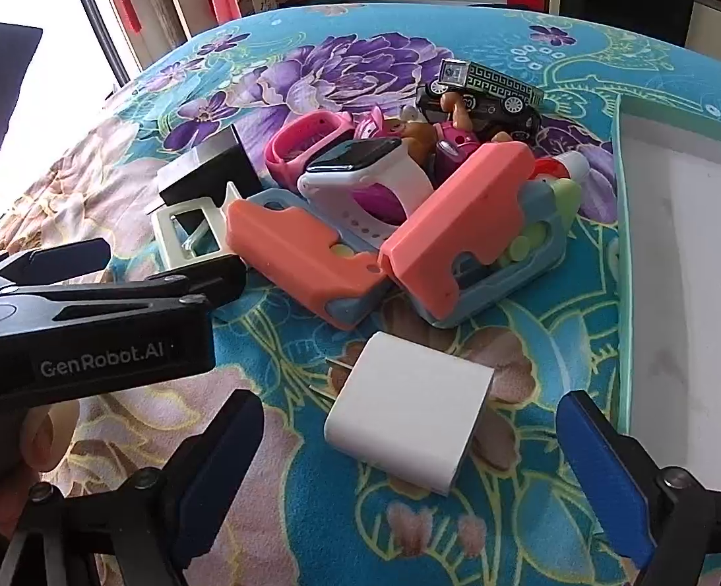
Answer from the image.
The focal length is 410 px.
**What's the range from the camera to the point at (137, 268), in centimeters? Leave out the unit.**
20.5

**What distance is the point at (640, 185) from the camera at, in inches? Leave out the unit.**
6.9

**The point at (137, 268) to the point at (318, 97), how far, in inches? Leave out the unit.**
6.9

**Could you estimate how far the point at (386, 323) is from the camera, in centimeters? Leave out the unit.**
16.1

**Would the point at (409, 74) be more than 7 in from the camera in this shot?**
Yes

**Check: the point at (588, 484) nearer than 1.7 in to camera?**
No

